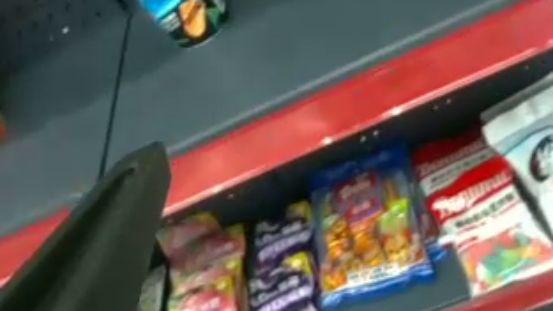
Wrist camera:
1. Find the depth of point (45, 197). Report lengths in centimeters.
Approximately 56.2 centimeters.
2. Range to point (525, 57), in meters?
Approximately 0.408 meters.
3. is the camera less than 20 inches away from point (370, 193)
No.
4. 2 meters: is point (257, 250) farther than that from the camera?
No.
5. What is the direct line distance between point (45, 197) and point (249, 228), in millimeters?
Approximately 461 millimeters.
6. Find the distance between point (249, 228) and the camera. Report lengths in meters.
Approximately 0.983 meters.
